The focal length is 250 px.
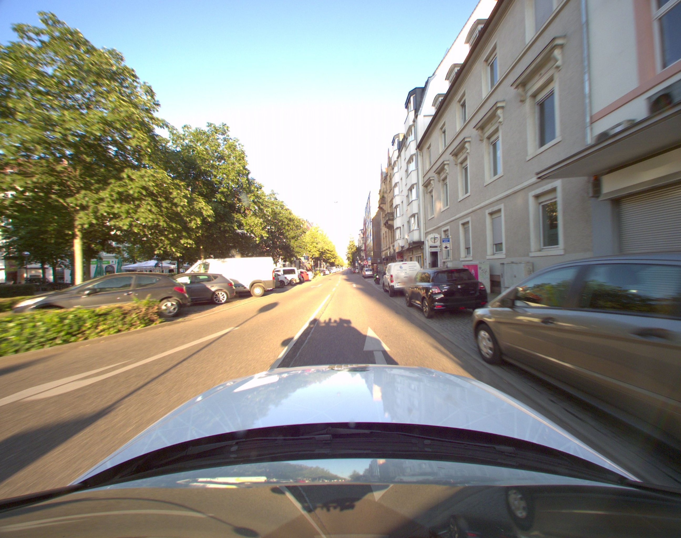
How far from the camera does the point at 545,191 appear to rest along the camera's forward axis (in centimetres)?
864

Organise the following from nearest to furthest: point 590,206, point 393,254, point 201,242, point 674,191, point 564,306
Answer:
point 564,306, point 674,191, point 590,206, point 201,242, point 393,254

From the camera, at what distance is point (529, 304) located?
3.20 metres

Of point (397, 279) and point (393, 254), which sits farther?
point (393, 254)

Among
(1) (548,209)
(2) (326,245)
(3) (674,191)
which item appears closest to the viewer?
(3) (674,191)

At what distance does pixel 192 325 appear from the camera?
7.22 m

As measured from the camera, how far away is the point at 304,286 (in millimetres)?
24753

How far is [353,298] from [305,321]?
6.36 meters

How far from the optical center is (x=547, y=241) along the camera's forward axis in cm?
912

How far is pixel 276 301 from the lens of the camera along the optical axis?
505 inches

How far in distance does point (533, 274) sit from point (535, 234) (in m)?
7.55

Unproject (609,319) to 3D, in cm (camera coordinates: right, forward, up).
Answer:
(219, 212, -43)

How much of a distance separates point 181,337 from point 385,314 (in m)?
5.86

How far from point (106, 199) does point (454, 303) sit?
37.0ft

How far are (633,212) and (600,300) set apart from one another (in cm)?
601

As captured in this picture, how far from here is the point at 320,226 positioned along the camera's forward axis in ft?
230

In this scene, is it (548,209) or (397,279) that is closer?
(548,209)

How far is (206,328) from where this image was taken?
6845 mm

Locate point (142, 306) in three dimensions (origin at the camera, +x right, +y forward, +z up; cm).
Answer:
(-528, 663, -99)

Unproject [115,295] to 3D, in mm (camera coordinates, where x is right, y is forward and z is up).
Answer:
(-6709, 7451, -813)

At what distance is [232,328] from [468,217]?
42.4 ft

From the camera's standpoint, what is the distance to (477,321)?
4.35m
